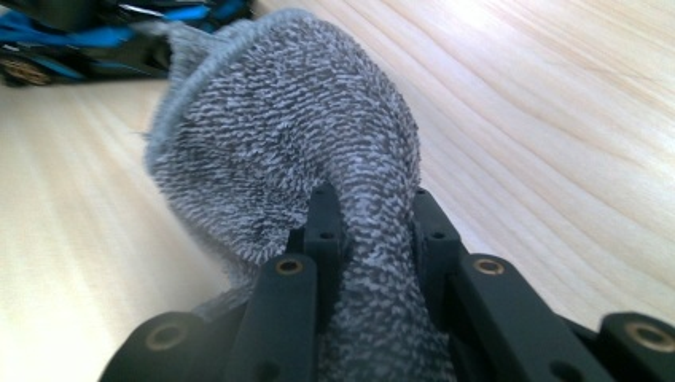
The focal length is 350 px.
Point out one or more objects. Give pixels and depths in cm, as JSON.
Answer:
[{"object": "bunched grey sock", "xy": [319, 150], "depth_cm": 9.4}]

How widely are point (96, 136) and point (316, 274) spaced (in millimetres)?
156

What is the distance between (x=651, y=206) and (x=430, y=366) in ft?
0.37

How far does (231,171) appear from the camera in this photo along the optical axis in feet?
0.32

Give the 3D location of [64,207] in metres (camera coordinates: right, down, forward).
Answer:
(-0.119, 0.007, 0.149)

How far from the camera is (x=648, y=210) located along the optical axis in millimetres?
121

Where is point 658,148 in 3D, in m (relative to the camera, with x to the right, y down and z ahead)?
(0.121, -0.016, 0.130)

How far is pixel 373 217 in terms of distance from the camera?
80 mm

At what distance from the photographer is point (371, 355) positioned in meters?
0.07

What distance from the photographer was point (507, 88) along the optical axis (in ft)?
0.48

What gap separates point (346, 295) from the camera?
71 mm

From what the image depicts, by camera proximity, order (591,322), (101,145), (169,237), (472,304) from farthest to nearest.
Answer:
(101,145) > (169,237) > (591,322) > (472,304)

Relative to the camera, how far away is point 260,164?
97 mm

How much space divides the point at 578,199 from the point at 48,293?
0.20 meters

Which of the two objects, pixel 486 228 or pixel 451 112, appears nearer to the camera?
pixel 486 228

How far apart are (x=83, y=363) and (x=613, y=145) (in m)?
0.21

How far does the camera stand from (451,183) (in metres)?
0.13

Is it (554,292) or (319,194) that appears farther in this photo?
(554,292)
